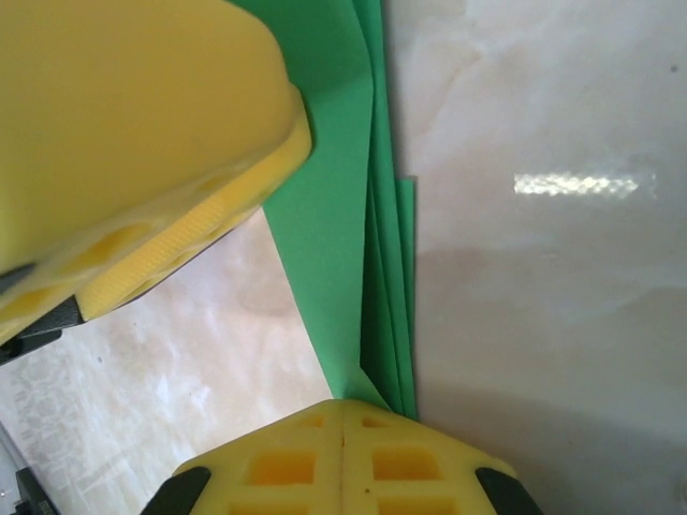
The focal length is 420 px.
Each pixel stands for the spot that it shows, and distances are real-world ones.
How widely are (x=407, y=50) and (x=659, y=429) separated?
0.068 meters

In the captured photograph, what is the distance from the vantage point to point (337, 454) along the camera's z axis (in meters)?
0.067

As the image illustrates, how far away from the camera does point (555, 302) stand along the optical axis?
62 millimetres

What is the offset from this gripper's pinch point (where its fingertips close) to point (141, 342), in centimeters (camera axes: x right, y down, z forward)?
(-8.1, -0.3, 7.3)

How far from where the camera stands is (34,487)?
1.235 ft

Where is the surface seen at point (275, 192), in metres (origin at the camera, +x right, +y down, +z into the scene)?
(-0.015, -0.015, 0.094)

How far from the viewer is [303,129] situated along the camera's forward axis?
80 millimetres

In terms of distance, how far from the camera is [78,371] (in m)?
0.230

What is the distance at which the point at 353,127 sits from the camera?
0.252ft

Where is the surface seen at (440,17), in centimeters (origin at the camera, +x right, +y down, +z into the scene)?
(1.5, -3.9, 6.6)

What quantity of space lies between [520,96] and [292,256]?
0.055 m

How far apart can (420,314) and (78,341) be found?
0.212m

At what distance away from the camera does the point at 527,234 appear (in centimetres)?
6.3

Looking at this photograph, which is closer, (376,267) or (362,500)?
(362,500)

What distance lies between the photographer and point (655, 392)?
0.183ft

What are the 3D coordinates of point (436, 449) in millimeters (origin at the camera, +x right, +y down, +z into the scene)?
(15, 31, 69)

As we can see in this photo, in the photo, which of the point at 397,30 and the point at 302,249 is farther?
the point at 302,249

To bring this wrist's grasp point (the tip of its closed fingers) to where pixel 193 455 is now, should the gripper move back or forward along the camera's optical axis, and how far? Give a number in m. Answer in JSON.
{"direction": "forward", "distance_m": 0.059}

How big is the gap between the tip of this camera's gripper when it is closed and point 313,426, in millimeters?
17

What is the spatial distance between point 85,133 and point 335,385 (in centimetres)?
7.3

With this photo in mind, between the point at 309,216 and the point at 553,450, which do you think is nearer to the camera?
the point at 553,450

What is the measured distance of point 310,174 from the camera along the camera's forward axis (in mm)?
86

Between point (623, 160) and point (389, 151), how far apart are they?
0.115 ft

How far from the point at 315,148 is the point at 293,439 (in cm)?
5.4

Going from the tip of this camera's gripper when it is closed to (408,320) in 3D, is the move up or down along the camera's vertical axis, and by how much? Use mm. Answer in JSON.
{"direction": "up", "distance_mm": 24}
